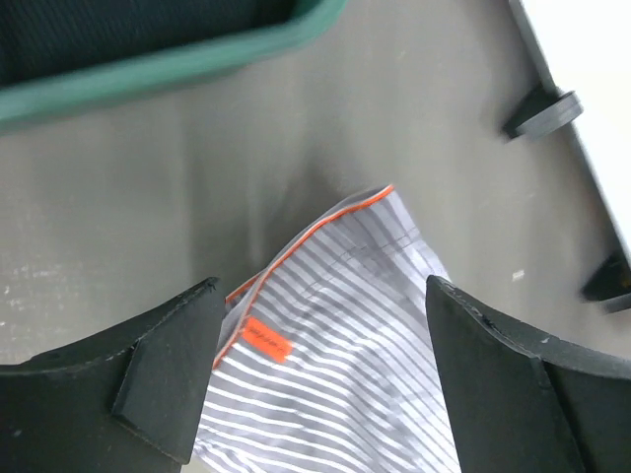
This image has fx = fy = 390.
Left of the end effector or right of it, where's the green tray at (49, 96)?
Left
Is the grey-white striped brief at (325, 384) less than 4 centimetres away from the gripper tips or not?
No
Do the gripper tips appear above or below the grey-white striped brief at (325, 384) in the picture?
Above
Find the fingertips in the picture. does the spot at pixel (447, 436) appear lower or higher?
Lower
